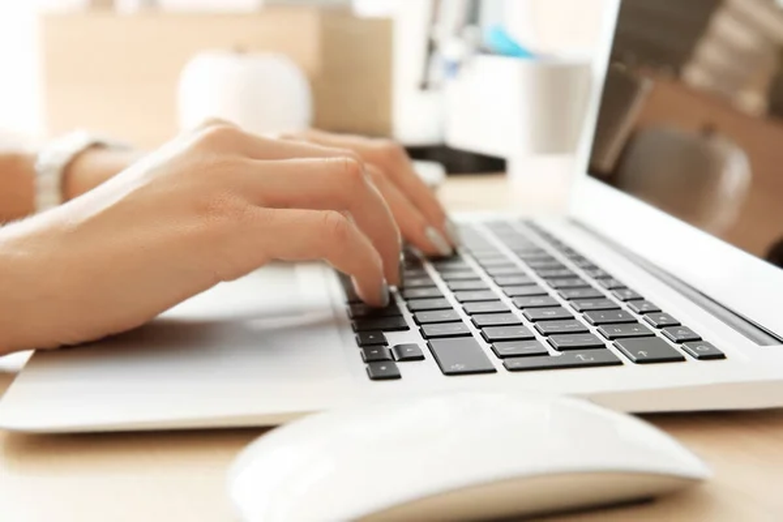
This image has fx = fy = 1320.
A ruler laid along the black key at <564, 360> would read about 4 cm.
